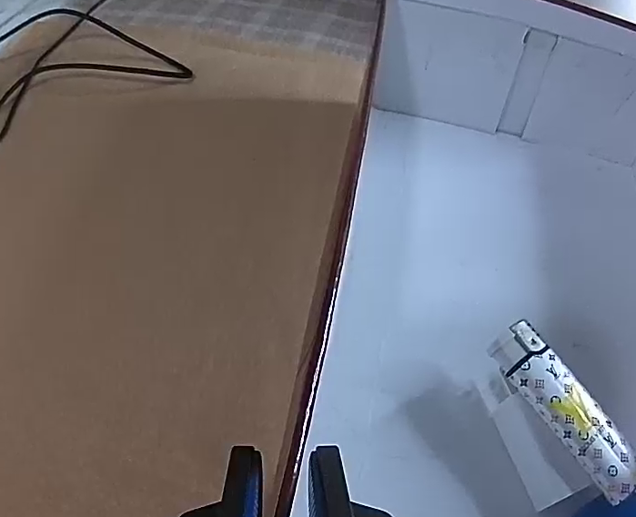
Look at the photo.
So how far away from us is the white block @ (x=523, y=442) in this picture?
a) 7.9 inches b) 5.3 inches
a)
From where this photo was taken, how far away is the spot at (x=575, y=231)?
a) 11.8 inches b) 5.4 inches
a)
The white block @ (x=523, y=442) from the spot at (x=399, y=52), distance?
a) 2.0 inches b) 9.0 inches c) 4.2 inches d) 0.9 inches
b)
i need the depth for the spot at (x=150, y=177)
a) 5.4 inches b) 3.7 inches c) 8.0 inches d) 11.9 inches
d)
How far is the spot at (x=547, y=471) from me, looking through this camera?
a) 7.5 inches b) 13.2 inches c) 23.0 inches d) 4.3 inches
a)
